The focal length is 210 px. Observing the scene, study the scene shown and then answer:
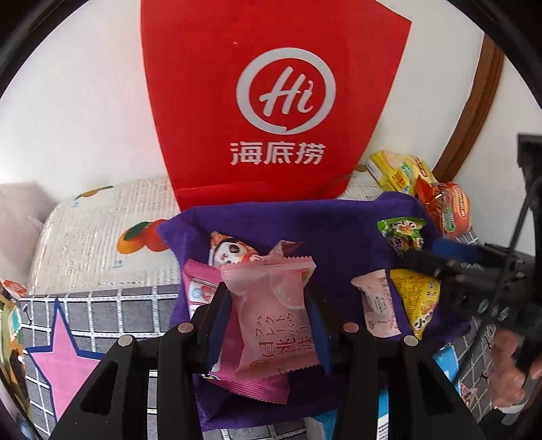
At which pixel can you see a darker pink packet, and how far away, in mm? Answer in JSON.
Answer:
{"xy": [200, 291], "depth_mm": 132}

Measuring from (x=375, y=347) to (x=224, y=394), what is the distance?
0.406 feet

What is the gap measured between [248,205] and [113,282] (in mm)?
179

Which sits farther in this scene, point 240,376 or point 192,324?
point 240,376

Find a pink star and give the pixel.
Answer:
(61, 359)

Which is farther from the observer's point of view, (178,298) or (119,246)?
(119,246)

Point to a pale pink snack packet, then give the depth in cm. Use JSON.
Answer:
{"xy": [276, 318], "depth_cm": 10.3}

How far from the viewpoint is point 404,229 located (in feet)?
0.73

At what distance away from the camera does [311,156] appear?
0.20 metres

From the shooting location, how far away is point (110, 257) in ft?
0.66

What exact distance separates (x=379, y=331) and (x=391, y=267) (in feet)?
0.31

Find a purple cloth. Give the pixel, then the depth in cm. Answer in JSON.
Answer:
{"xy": [339, 230], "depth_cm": 25.1}

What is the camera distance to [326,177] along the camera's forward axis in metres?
0.24

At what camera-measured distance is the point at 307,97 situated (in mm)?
146

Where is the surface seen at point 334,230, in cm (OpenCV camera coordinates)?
(8.2, -0.5, 24.9)

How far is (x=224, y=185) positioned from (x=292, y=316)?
16.2cm

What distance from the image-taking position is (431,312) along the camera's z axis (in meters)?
0.17

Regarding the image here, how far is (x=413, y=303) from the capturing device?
0.603ft

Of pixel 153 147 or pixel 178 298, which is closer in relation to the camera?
pixel 178 298

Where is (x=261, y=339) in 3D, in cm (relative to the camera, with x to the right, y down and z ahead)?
(-0.3, 5.6, 10.2)

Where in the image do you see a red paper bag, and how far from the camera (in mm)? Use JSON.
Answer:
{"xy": [271, 102], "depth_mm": 146}

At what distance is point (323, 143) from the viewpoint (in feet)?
0.63
